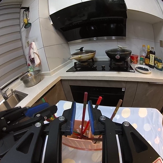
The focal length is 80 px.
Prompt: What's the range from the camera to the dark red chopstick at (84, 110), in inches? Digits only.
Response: 7.5

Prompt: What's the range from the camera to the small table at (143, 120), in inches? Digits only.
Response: 10.5

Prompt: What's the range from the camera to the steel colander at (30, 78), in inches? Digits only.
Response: 26.5

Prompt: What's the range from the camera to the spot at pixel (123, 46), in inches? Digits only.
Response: 37.0

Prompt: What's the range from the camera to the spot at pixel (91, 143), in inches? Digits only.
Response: 6.5

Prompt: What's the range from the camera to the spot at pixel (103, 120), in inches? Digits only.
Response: 2.9

